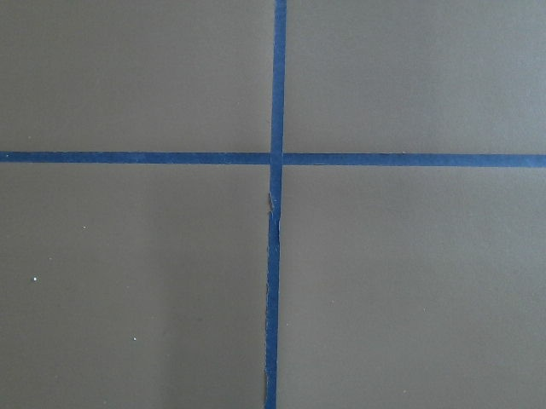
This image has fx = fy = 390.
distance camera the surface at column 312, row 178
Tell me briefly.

0.330 m or so.

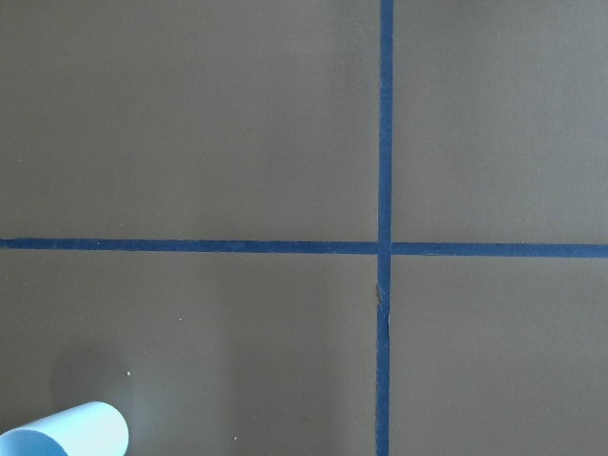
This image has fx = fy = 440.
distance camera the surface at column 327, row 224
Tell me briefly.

0.360 m or so.

